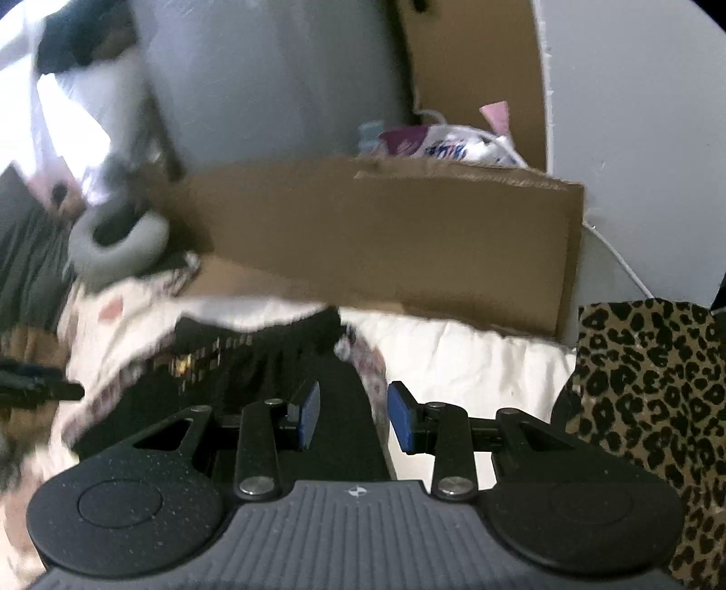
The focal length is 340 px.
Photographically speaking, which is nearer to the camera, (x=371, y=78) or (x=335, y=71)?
(x=335, y=71)

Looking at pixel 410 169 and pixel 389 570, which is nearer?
pixel 389 570

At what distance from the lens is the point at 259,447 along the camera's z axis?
6.8 centimetres

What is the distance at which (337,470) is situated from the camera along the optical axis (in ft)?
0.91

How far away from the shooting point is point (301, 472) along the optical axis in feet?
0.95

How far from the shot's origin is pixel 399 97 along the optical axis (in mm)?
548

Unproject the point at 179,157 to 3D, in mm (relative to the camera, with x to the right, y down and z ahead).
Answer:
(-429, -366, 658)

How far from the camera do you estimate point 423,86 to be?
0.53m

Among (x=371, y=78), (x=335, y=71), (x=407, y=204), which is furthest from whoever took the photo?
(x=371, y=78)

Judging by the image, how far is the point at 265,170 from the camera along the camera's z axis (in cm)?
48.9

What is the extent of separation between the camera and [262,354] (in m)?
0.42

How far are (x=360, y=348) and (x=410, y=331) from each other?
7.1 cm

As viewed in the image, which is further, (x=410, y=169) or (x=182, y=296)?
(x=182, y=296)

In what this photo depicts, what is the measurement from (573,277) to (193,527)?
0.37m

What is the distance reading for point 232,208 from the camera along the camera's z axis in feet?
2.00

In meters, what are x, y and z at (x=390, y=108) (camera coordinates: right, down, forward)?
(0.056, -0.374, 0.541)

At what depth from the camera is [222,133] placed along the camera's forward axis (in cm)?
54.2

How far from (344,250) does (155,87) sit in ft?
2.04

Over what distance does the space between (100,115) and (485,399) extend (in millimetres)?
956

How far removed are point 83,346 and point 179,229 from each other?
374 mm

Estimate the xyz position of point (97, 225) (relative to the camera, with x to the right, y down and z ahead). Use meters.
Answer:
(-0.665, -0.219, 0.645)

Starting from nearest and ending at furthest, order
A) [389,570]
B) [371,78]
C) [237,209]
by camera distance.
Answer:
1. [389,570]
2. [371,78]
3. [237,209]

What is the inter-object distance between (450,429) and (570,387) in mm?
218
